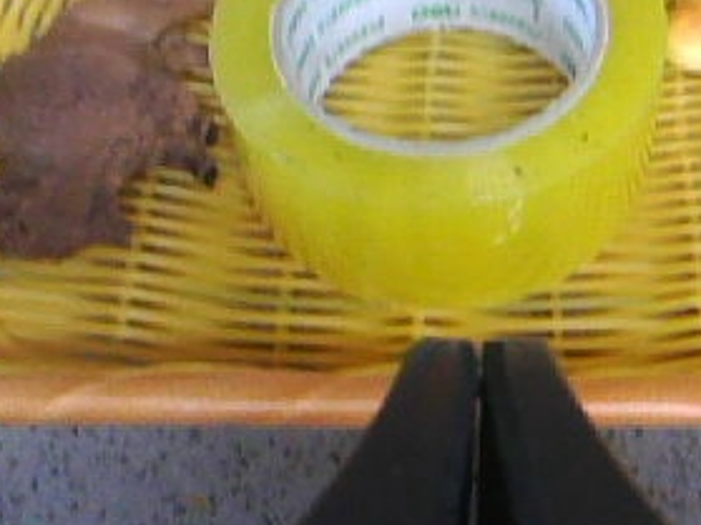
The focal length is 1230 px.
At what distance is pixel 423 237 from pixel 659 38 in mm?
73

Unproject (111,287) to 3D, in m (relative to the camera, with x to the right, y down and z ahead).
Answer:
(-0.057, 0.006, 0.310)

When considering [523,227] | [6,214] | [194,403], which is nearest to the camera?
[194,403]

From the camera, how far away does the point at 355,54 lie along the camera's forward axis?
334 mm

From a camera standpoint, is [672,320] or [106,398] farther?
[672,320]

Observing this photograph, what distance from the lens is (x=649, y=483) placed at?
0.284m

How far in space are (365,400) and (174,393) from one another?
3.4 cm

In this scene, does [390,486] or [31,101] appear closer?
[390,486]

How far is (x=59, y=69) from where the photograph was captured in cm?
31.2

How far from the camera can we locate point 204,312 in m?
0.306

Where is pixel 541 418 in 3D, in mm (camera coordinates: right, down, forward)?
(15, 12, 97)

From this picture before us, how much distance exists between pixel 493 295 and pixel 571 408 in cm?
19.8

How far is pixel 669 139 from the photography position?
32.0 centimetres

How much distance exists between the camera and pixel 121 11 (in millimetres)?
329

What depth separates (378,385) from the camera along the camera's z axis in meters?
0.228

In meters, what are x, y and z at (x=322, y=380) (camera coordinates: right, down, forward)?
(-0.005, 0.021, 0.231)

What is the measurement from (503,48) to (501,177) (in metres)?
0.085

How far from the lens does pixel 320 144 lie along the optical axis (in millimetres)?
275

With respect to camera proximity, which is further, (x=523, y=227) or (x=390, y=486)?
(x=523, y=227)

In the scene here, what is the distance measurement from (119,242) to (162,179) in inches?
0.84

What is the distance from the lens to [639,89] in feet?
0.900

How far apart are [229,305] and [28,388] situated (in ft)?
0.268

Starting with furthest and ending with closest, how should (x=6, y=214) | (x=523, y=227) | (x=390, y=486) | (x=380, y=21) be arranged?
(x=380, y=21), (x=6, y=214), (x=523, y=227), (x=390, y=486)
